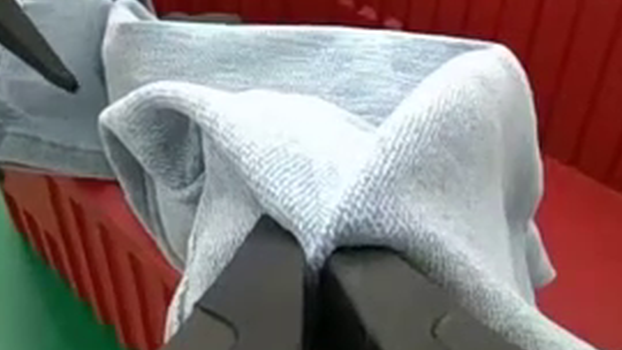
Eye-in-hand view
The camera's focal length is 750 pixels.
The estimated distance from the surface at (226,348) to the shirt at (284,189) is 1.4 inches.
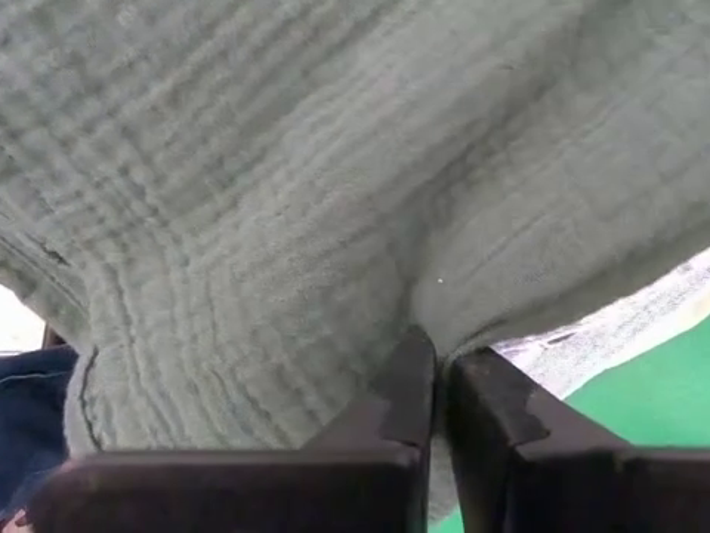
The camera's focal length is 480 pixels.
The estimated distance from the surface at (345,388) to the surface at (67,489) is 3.2 inches.
